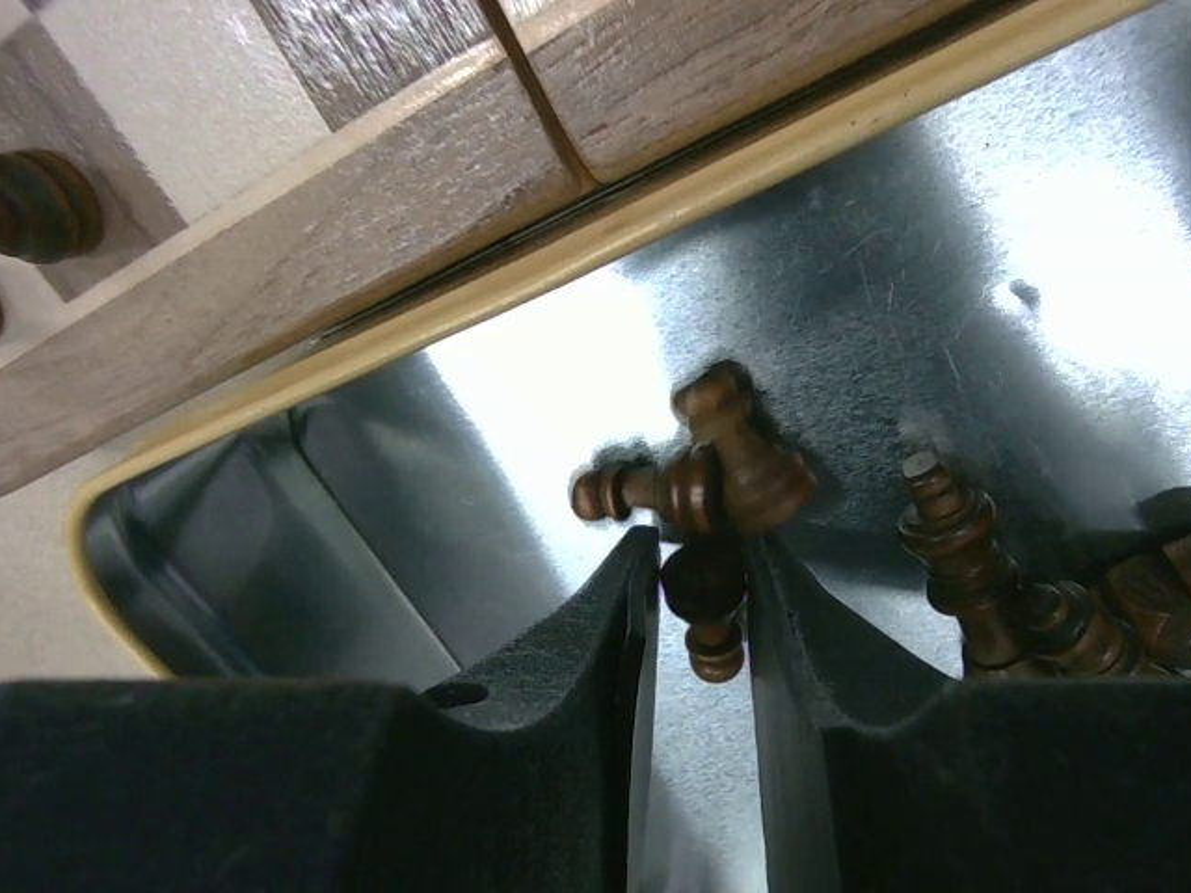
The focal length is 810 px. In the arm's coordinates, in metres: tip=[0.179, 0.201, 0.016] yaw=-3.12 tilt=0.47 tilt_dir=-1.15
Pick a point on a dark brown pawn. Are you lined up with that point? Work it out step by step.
Dark brown pawn: pixel (25, 213)
Spot straight below the gripper: (702, 542)
Error right in the image ≈ -0.090 m
Error up in the image ≈ 0.062 m
Image right, in the arm's axes = (cos(yaw), sin(yaw)) = (cos(-3.12), sin(-3.12)) = (-1.000, -0.022)
Image up, in the arm's axes = (-sin(yaw), cos(yaw)) = (0.022, -1.000)
Move = error right × image right + error up × image up = -0.090 × (-1.000, -0.022) + 0.062 × (0.022, -1.000) = (0.091, -0.060) m
Target = tip + move = (0.179, 0.201) + (0.091, -0.060) = (0.270, 0.141) m
Distance to move = √(0.091² + (-0.060)²) = 0.109 m
Lined up (within 0.02 m)? 0.109 ≥ 0.02, so no
